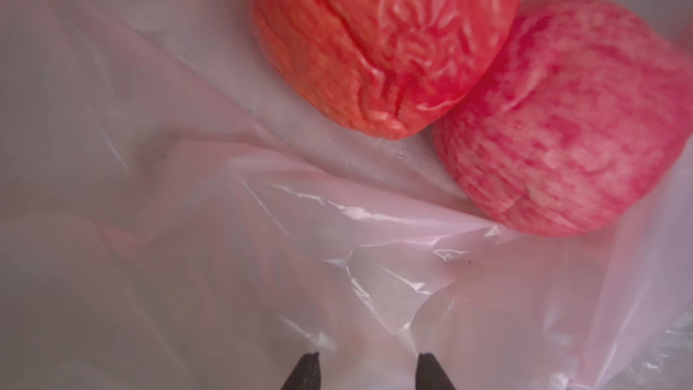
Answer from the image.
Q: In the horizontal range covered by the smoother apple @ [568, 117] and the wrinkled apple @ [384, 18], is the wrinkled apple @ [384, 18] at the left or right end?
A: left
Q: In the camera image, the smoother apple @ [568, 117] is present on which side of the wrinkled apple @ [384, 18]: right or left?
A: right
